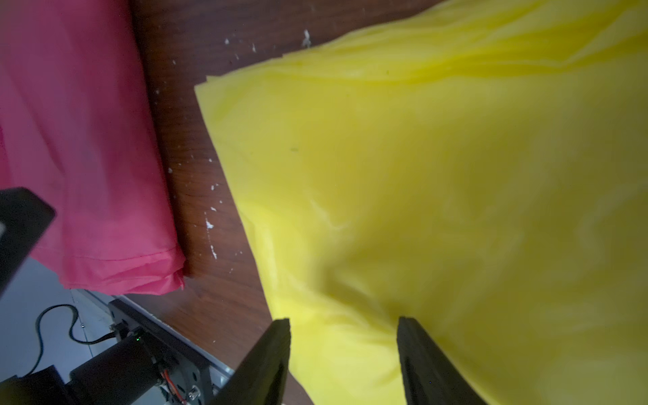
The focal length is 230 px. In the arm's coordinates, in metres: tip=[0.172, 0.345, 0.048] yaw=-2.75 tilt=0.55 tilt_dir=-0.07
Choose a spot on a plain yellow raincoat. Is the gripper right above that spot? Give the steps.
Plain yellow raincoat: at (421, 176)
Going straight down, the gripper lands at: (353, 316)
Error right in the picture ≈ 0.022 m
Error up in the picture ≈ 0.061 m
Picture right, in the arm's axes = (cos(yaw), sin(yaw)) = (cos(-2.75), sin(-2.75)) = (-0.924, -0.382)
Picture up, in the arm's axes = (-sin(yaw), cos(yaw)) = (0.382, -0.924)
Move = error right × picture right + error up × picture up = 0.022 × (-0.924, -0.382) + 0.061 × (0.382, -0.924) = (0.003, -0.065) m
Goal = tip + move = (0.172, 0.345) + (0.003, -0.065) = (0.175, 0.280) m
Distance to move = √(0.003² + (-0.065)²) = 0.065 m
Lined up (within 0.02 m)? 0.065 ≥ 0.02, so no
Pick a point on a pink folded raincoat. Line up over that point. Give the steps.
Pink folded raincoat: at (71, 141)
Going straight down, the gripper lands at: (353, 316)
Error right in the picture ≈ -0.203 m
Error up in the picture ≈ 0.073 m
Picture right, in the arm's axes = (cos(yaw), sin(yaw)) = (cos(-2.75), sin(-2.75)) = (-0.924, -0.382)
Picture up, in the arm's axes = (-sin(yaw), cos(yaw)) = (0.382, -0.924)
Move = error right × picture right + error up × picture up = -0.203 × (-0.924, -0.382) + 0.073 × (0.382, -0.924) = (0.215, 0.010) m
Goal = tip + move = (0.172, 0.345) + (0.215, 0.010) = (0.387, 0.355) m
Distance to move = √(0.215² + 0.010²) = 0.215 m
Lined up before moving (within 0.02 m)? 0.215 ≥ 0.02, so no
